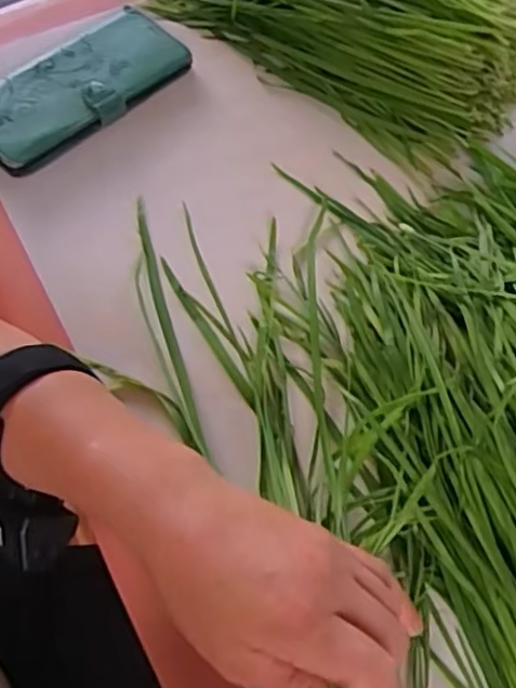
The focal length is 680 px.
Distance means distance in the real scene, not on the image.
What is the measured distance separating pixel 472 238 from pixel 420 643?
0.787 feet

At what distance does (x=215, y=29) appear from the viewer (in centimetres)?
53.5

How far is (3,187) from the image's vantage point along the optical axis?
47.2cm

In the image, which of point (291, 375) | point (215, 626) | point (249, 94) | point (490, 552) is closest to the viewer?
point (215, 626)

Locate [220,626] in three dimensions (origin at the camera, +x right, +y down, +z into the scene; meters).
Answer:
(-0.014, 0.113, 0.286)

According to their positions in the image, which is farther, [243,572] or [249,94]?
[249,94]

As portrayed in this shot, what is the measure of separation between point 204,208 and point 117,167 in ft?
0.228

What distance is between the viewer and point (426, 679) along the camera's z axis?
13.43 inches

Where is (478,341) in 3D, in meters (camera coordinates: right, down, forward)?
(0.125, -0.002, 0.378)

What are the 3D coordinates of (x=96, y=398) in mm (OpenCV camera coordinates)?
(-80, 27, 355)

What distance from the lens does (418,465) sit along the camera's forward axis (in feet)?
1.226

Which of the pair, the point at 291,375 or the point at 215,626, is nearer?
the point at 215,626

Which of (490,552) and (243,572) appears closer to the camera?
(243,572)

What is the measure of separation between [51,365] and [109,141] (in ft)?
0.654

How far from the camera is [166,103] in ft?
1.678

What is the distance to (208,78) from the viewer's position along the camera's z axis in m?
0.524

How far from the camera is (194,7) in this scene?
54.0cm

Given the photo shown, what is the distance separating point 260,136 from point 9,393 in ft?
0.859

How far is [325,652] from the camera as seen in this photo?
272mm

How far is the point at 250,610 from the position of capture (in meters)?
0.280

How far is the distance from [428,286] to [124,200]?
0.697 ft

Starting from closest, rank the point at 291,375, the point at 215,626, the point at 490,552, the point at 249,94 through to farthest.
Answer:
the point at 215,626 → the point at 490,552 → the point at 291,375 → the point at 249,94

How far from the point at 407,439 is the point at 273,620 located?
0.463 ft
